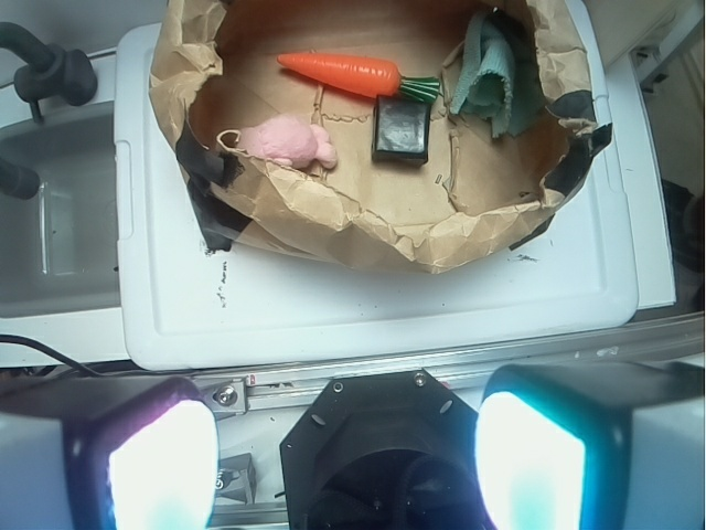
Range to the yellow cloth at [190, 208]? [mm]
Not visible
What is the distance between the camera and the black box at [399, 129]? [mm]
Approx. 265 mm
Give a pixel on a crumpled teal cloth, and its distance along the optical axis in mm.
[496, 69], 226 mm
How far off is the pink plush toy from whoever took this picture? [mm]
Approx. 245 mm
What distance separates pixel [634, 147] from the camera? [mm]
Approx. 283 mm
Say the depth of pixel [159, 201]. [mm]
Approx. 290 mm
Find the distance between the orange carrot and the camera. [mm]
Approx. 270 mm
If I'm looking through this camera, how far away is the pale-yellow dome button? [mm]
Not visible
